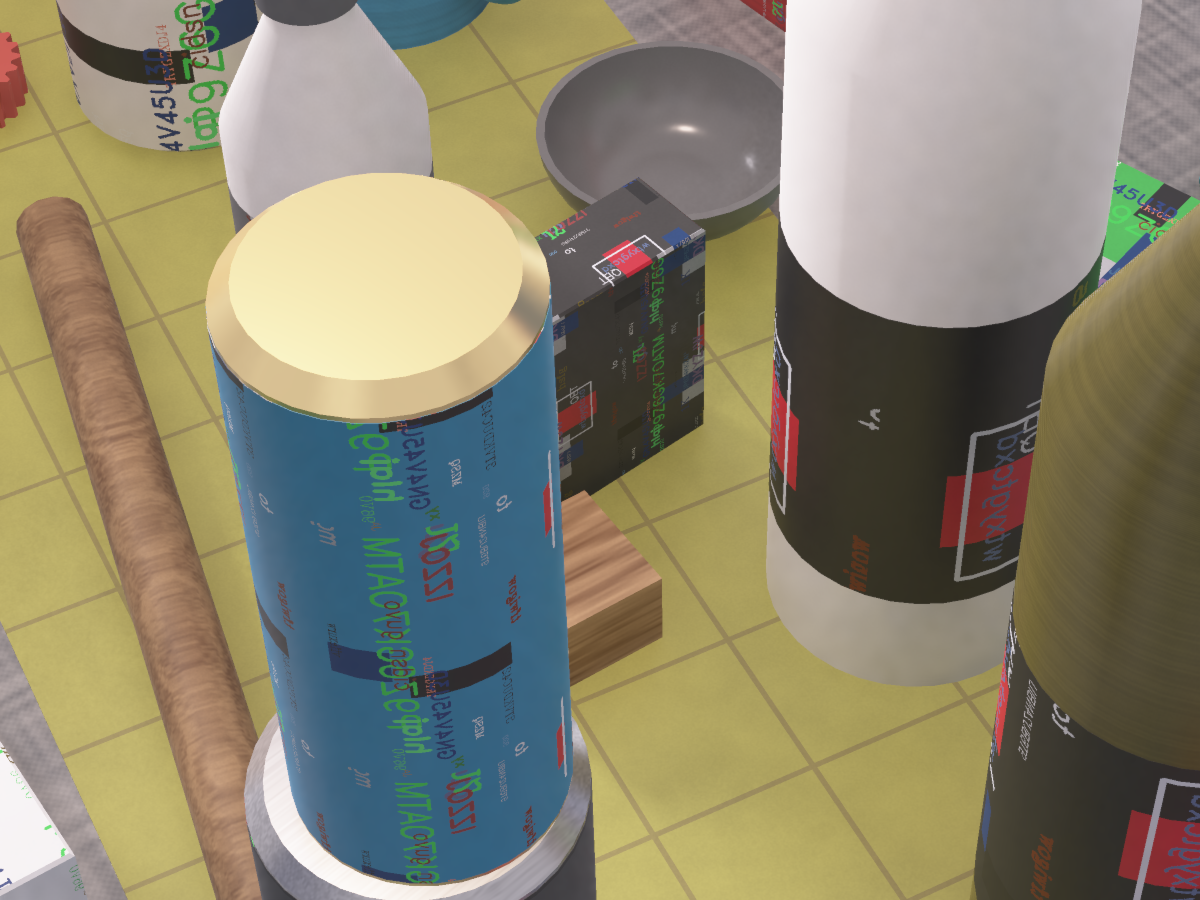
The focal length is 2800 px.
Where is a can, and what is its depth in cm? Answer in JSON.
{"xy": [402, 517], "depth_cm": 43.0}
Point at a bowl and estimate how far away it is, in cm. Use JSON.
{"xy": [668, 131], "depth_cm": 100.1}
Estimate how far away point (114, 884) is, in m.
0.802
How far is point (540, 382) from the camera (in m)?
0.432
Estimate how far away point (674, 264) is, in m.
0.848
